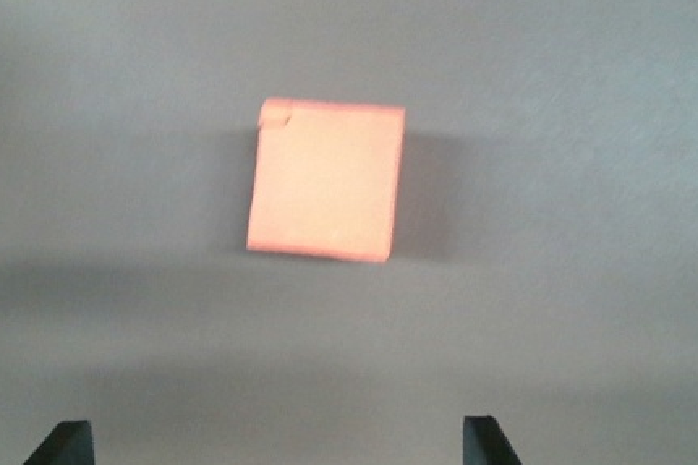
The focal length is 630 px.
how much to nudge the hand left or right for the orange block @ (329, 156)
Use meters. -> 0.015 m right
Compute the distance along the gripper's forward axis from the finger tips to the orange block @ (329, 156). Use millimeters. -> 107 mm
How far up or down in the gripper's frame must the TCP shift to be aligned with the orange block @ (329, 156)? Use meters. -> 0.066 m up
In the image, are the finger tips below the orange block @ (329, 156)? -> yes
